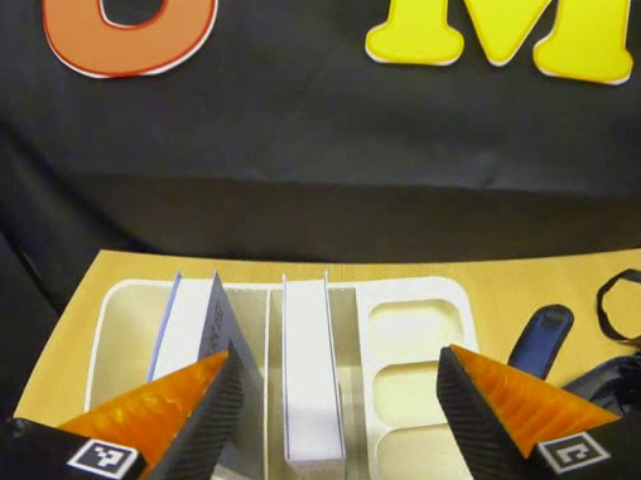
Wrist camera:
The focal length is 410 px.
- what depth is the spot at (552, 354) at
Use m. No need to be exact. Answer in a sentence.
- Relative to the camera, the spot at (552, 354) sits at a depth of 0.45 m.
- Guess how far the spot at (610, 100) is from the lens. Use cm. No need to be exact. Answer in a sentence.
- From where the picture was taken, the spot at (610, 100) is about 37 cm away.
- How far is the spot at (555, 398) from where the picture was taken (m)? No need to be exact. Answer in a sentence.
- The estimated depth of the spot at (555, 398) from the camera is 0.10 m.
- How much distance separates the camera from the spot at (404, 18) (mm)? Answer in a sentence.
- In camera coordinates, the spot at (404, 18) has a depth of 351 mm.
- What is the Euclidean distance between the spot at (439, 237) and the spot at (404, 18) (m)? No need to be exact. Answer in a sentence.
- The spot at (439, 237) and the spot at (404, 18) sit about 0.34 m from each other.
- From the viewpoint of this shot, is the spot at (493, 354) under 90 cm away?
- Yep.
